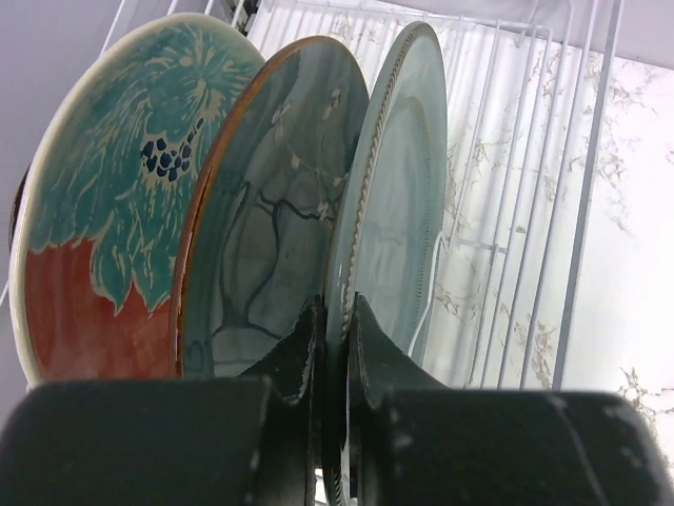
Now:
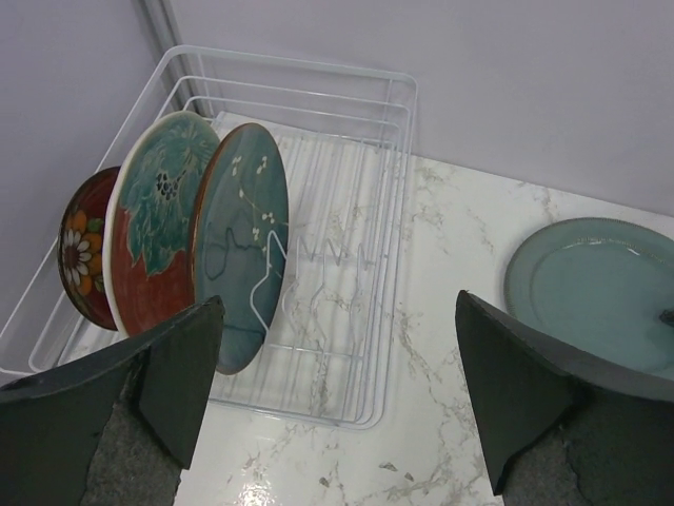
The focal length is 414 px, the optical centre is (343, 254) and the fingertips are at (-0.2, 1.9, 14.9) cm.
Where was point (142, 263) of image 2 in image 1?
[137, 296]
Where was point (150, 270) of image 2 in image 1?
[154, 300]
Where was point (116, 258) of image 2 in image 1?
[56, 328]
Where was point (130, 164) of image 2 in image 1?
[46, 161]
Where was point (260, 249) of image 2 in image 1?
[331, 231]
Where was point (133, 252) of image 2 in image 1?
[112, 292]
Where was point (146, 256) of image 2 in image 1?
[144, 284]
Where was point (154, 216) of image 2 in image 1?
[148, 218]
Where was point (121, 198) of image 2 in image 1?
[42, 233]
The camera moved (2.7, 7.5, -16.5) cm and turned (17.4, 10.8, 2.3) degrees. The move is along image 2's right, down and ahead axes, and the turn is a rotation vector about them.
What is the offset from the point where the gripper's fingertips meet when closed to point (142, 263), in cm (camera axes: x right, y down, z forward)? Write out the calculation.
In image 1: (137, 296)
Lens distortion: small
With the camera's turn undone = (137, 296) rotated by (-17.4, -10.8, -2.3) degrees = (7, 459)
Disparity in y = 459 - 263 = 196 px
Pixels from centre = 459 - 254 = 205 px
Depth = (focal length * move down - pixels from centre * move ahead) / disparity = (414 * 7.5 - 205 * (-16.5)) / 196 = (3105 - (-3382.5)) / 196 = 6487.5 / 196 = 33.1 cm
Right of the camera = (x - centre x) * depth / focal length = (142 - 343) * 33.1 / 414 = -16.1 cm
Down from the camera = (y - centre y) * depth / focal length = (263 - 254) * 33.1 / 414 = 0.7 cm
Offset = (right, down, depth) - fingertips = (-16.1, 0.7, 33.1) - (-0.2, 1.9, 14.9) = (-15.9, -1.2, 18.2) cm
Between the fingers? no
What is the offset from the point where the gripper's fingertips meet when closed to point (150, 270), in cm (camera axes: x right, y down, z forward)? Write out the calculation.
In image 1: (154, 300)
Lens distortion: small
With the camera's turn undone = (154, 300) rotated by (-17.4, -10.8, -2.3) degrees = (29, 463)
Disparity in y = 463 - 270 = 193 px
Pixels from centre = 463 - 254 = 209 px
Depth = (focal length * move down - pixels from centre * move ahead) / disparity = (414 * 7.5 - 209 * (-16.5)) / 193 = (3105 - (-3448.5)) / 193 = 6553.5 / 193 = 34.0 cm
Right of the camera ≈ -16.0 cm
Down from the camera ≈ 1.3 cm
Offset = (right, down, depth) - fingertips = (-16.0, 1.3, 34.0) - (-0.2, 1.9, 14.9) = (-15.8, -0.6, 19.1) cm
Between the fingers? no
